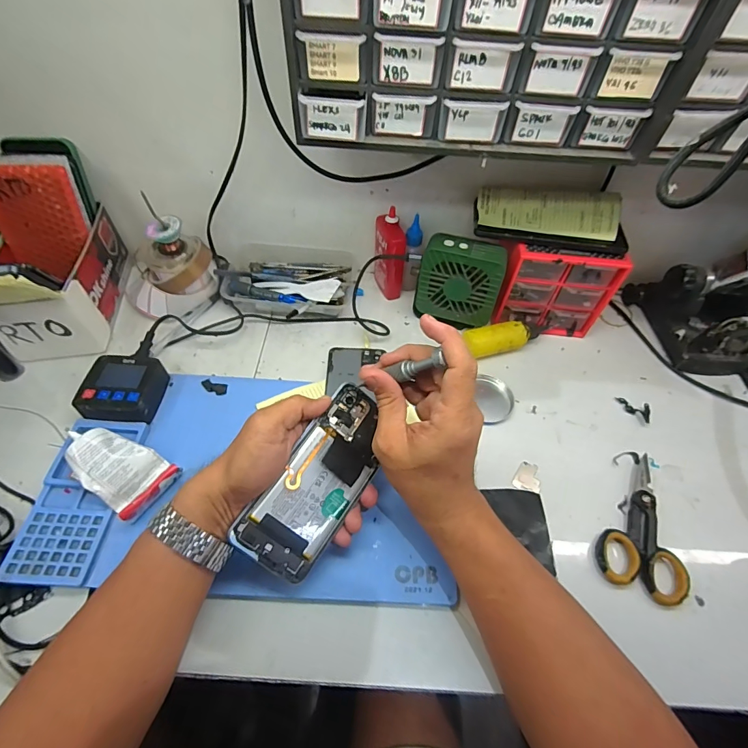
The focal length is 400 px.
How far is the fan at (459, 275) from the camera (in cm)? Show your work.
Edge pixels: (478, 240), (457, 328)
Physical size across the view ~ 11.4 cm
Apparent size = sqrt((478 - 457)**2 + (328 - 240)**2) = 90 px
Depth = focal length * physical size / apparent size = 400 * 11.4 / 90 = 50.7 cm
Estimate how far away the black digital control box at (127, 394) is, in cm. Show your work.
Edge pixels: (77, 389), (166, 389)
Physical size across the view ~ 9.6 cm
Apparent size = 166 - 77 = 89 px
Depth = focal length * physical size / apparent size = 400 * 9.6 / 89 = 43.1 cm
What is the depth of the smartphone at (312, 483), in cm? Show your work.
Edge pixels: (377, 405), (256, 562)
Physical size across the view ~ 16.8 cm
Apparent size = sqrt((377 - 256)**2 + (562 - 405)**2) = 198 px
Depth = focal length * physical size / apparent size = 400 * 16.8 / 198 = 33.9 cm
